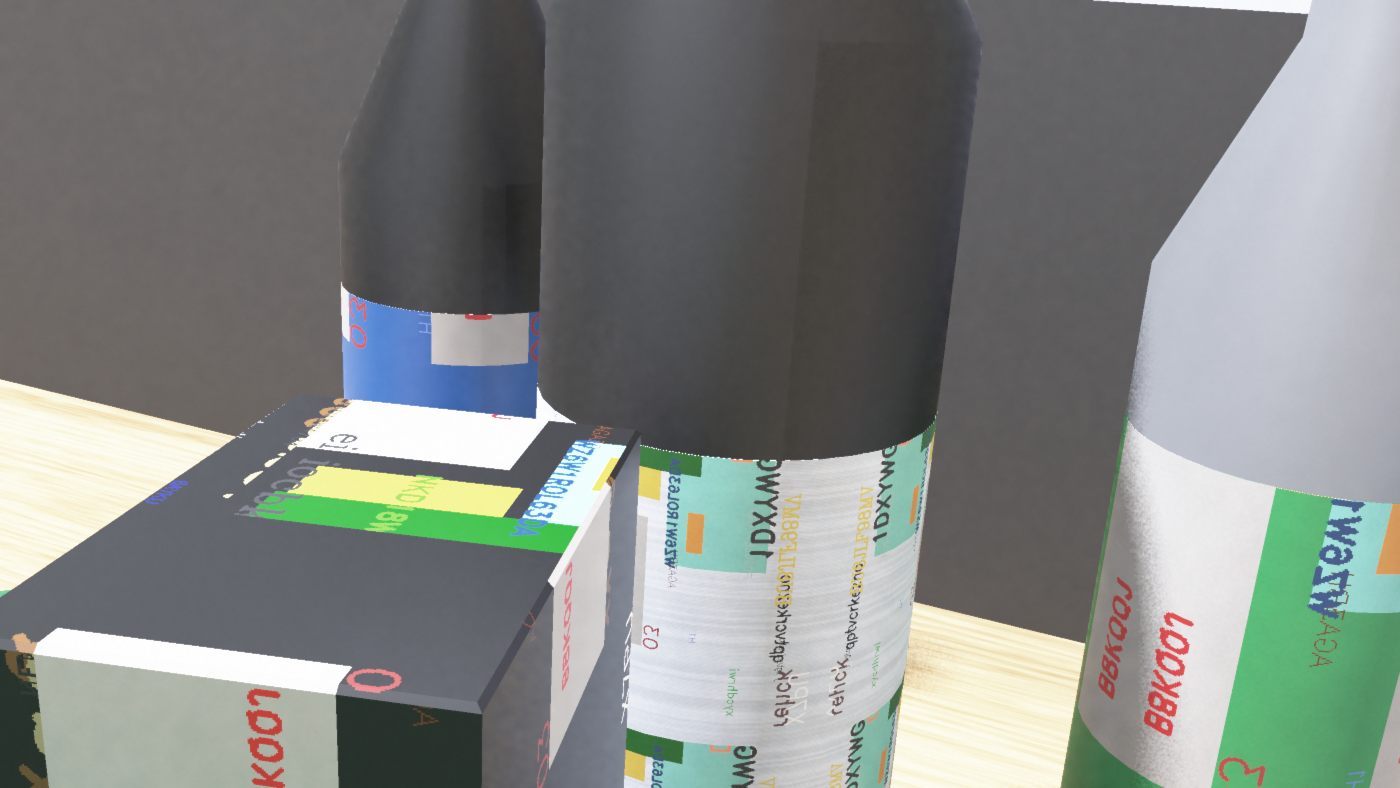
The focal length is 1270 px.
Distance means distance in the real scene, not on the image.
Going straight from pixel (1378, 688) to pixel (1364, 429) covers 2 in.
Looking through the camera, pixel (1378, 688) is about 11 in away.
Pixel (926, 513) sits 20 in from the camera.
